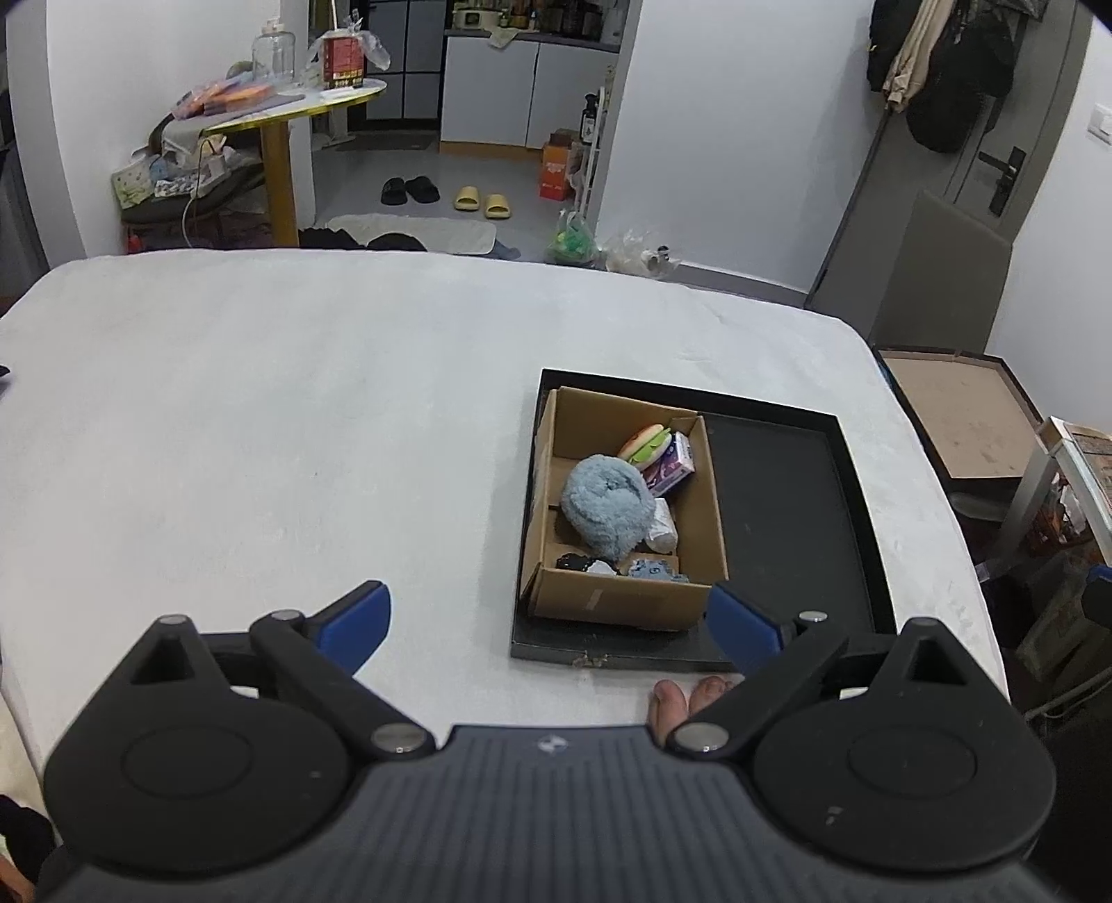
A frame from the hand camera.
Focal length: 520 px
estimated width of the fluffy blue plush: 8.8 centimetres
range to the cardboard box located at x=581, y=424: 51.6 centimetres
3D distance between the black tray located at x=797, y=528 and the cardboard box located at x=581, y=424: 27.6 centimetres
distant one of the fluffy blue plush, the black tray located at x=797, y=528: The black tray
